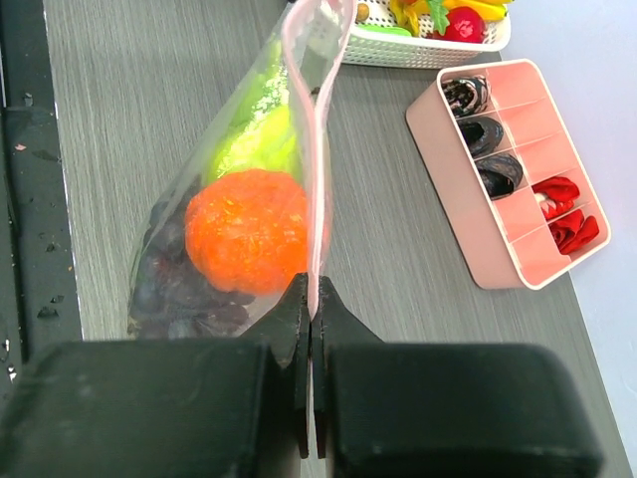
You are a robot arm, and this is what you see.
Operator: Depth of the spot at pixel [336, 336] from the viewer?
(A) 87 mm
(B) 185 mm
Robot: (A)
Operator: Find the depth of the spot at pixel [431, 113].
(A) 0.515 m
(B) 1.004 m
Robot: (A)
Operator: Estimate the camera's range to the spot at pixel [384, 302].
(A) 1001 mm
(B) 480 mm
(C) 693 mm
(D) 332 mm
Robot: (B)
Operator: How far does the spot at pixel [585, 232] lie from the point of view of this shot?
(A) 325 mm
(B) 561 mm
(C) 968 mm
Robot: (B)
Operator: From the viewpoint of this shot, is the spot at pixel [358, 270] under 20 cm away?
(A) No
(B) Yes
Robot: (A)
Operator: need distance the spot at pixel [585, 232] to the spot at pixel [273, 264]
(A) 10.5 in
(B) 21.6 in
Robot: (B)
